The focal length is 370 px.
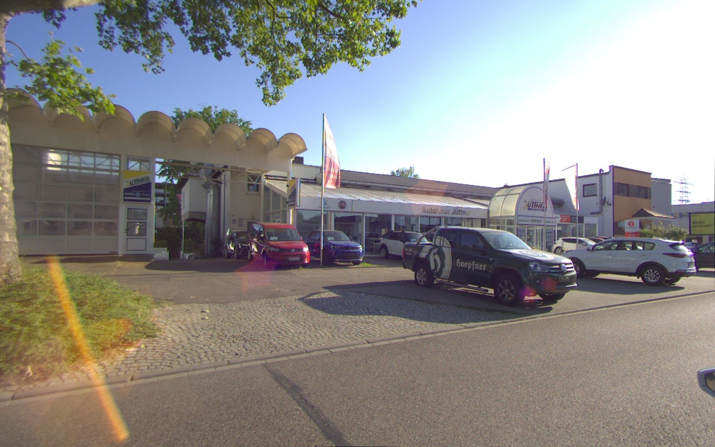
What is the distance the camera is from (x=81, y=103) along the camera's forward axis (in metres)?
6.08

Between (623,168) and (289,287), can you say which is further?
(623,168)

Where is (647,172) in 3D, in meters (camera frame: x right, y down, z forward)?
(32.82, -5.89, 41.96)

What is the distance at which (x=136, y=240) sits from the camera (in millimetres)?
16334

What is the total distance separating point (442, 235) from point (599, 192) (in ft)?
119

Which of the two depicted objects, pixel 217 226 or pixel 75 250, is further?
pixel 217 226

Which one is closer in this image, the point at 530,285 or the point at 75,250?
the point at 530,285

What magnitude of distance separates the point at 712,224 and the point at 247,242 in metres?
58.0

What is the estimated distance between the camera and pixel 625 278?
1415cm

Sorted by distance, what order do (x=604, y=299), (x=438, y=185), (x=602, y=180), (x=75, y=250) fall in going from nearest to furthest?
(x=604, y=299)
(x=75, y=250)
(x=438, y=185)
(x=602, y=180)

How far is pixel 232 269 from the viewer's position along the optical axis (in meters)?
12.8

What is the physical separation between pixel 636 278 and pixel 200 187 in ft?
97.1

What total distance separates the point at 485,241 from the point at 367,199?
13226mm

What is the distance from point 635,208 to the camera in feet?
132

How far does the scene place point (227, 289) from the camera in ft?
30.0

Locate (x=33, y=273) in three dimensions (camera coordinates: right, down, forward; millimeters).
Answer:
(-4527, 630, 5083)

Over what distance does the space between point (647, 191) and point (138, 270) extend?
59282mm

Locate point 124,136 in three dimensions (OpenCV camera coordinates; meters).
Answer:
(-10.34, -3.77, 16.09)

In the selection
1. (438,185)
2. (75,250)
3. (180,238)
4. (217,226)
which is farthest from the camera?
(180,238)

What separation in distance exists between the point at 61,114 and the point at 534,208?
2752 centimetres

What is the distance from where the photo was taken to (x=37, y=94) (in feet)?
17.5

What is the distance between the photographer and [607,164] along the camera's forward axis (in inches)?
1486

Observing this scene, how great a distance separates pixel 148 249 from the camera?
16.5m
